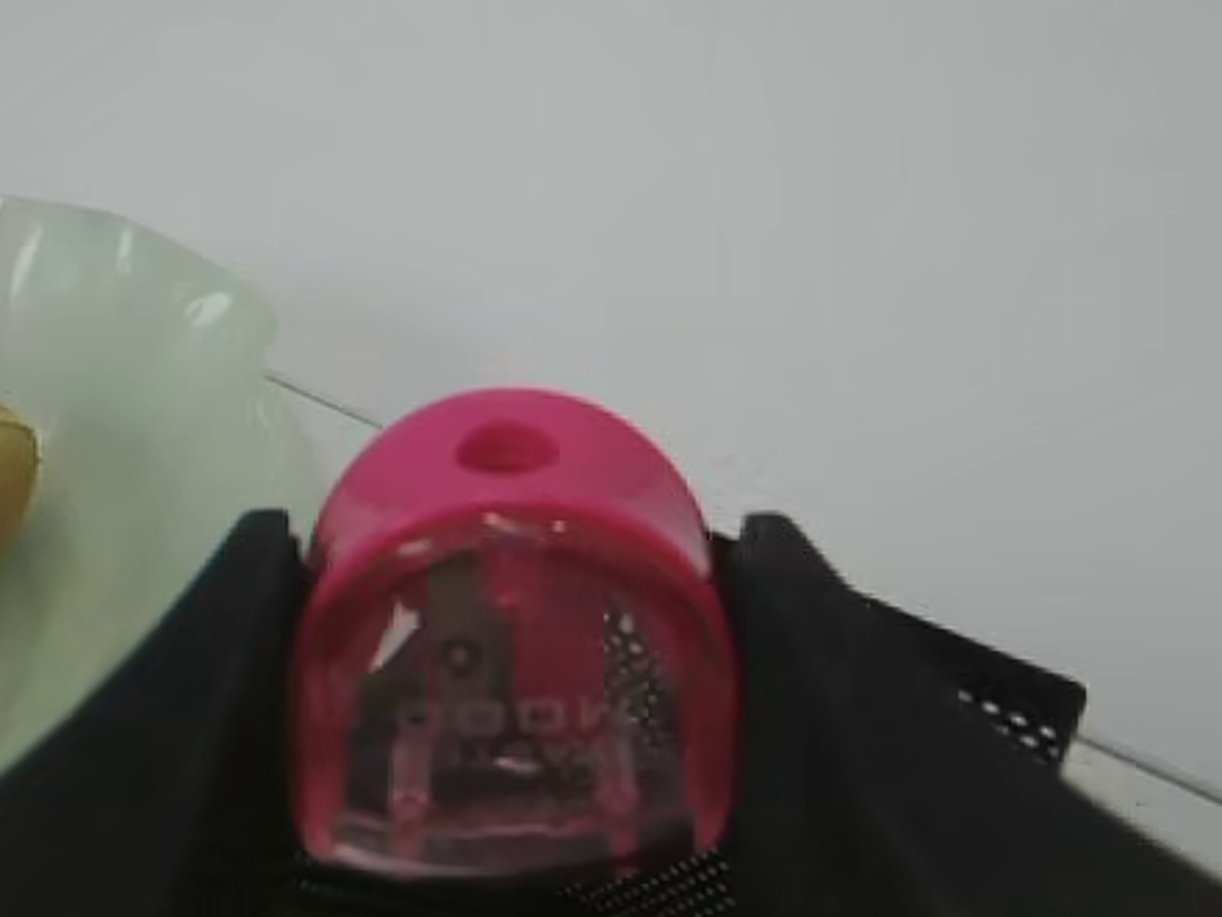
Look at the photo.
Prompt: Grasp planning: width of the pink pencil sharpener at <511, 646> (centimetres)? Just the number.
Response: 3.3

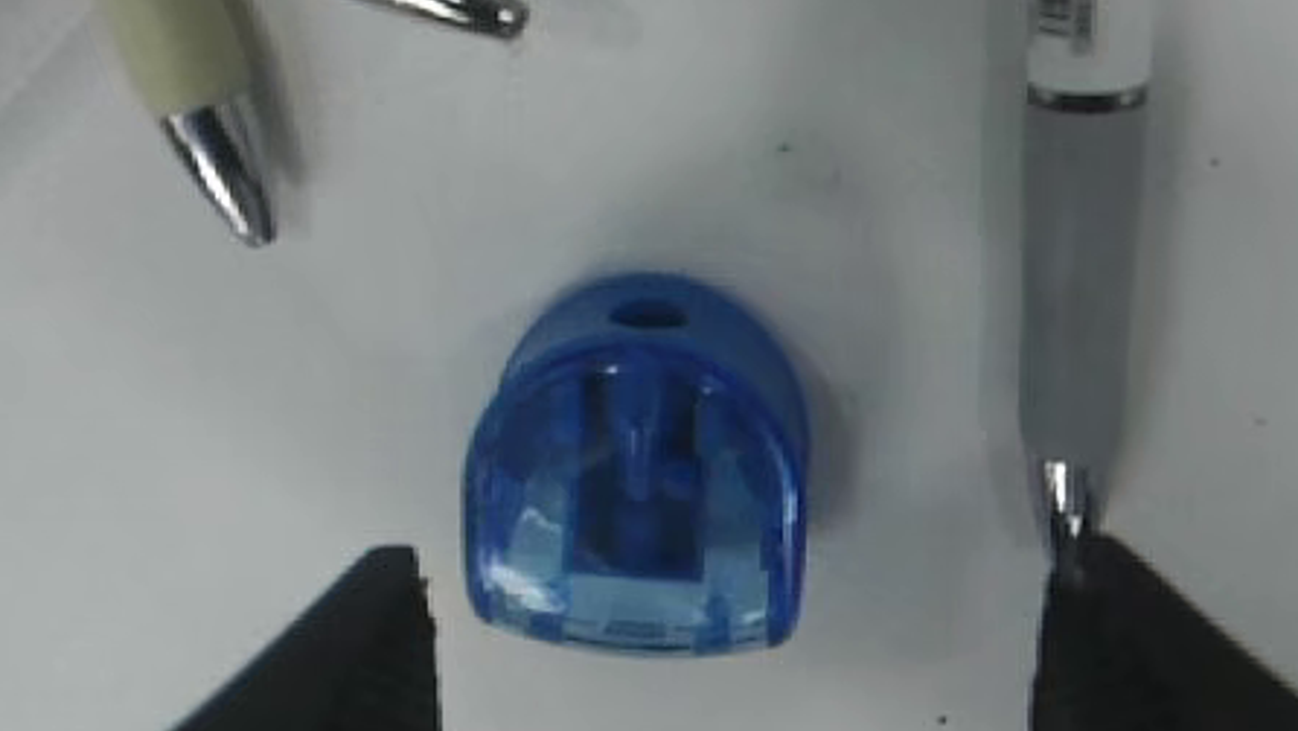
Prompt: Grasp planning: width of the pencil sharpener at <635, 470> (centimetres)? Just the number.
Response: 3.6

